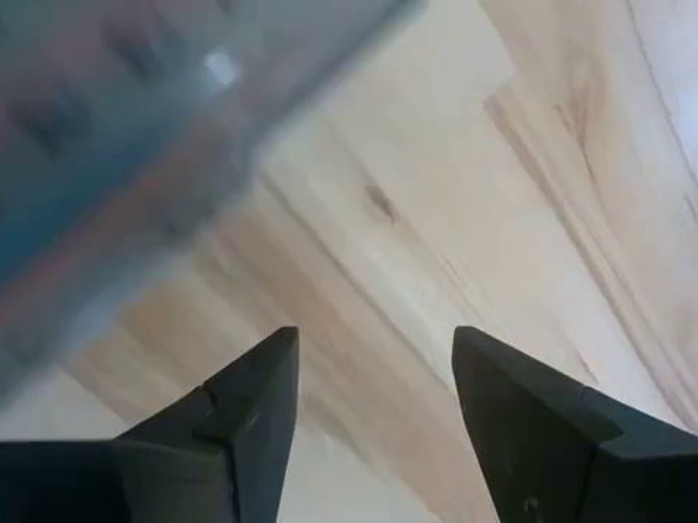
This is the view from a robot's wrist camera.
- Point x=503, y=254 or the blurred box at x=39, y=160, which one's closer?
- It looks like the blurred box at x=39, y=160 is nearer.
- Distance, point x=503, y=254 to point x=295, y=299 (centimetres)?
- It comes to 8.2 centimeters.
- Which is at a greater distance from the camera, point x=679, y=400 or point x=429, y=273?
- Probably point x=679, y=400.
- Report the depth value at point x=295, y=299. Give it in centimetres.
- Its depth is about 14.9 centimeters.
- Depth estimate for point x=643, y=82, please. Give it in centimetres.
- Its depth is about 19.8 centimeters.
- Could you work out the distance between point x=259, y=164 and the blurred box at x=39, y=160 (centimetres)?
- I get 5.8 centimeters.
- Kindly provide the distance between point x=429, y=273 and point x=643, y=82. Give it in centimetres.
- Best guess: 12.6 centimeters.
